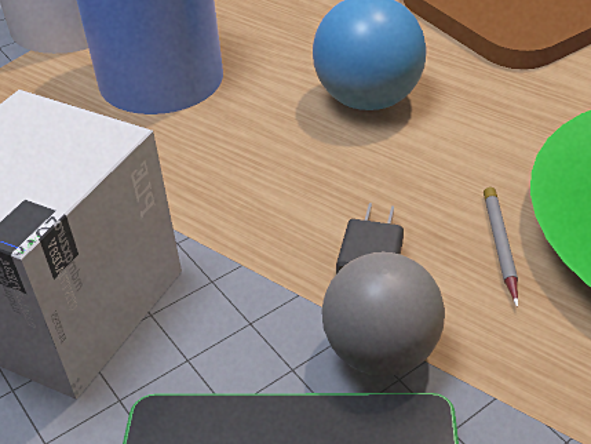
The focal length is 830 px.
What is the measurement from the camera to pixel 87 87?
0.57 metres

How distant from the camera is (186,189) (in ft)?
1.61

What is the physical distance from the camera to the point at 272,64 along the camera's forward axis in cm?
58.4

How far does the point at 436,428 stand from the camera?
35.9 cm

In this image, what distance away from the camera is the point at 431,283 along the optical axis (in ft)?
1.21

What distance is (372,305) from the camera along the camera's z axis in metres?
0.35

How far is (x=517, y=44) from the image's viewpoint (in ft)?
1.92

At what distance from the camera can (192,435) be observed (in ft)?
1.19

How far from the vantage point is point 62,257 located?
1.140 feet
